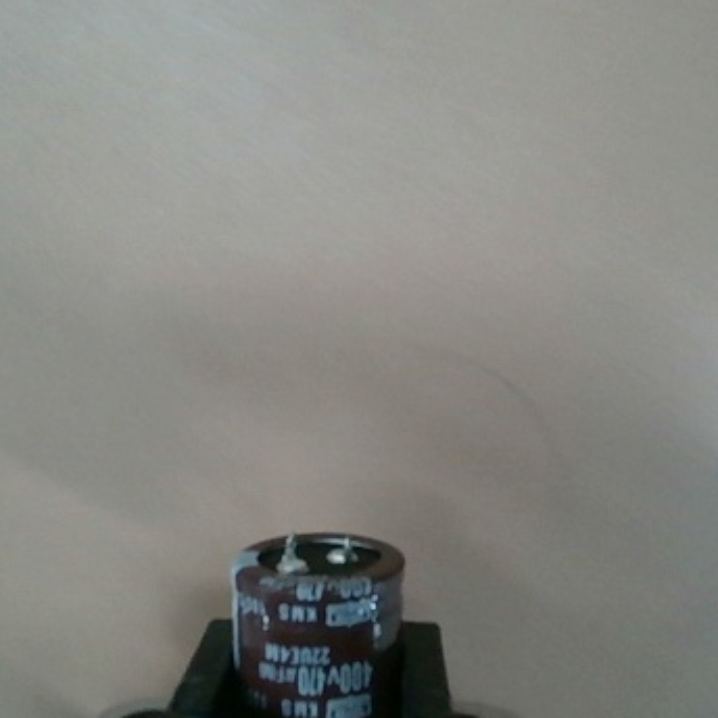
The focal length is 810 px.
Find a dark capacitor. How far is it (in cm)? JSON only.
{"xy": [318, 683], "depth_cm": 12.8}
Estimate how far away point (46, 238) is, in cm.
21.6
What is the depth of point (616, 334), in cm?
22.0
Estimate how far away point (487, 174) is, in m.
0.212
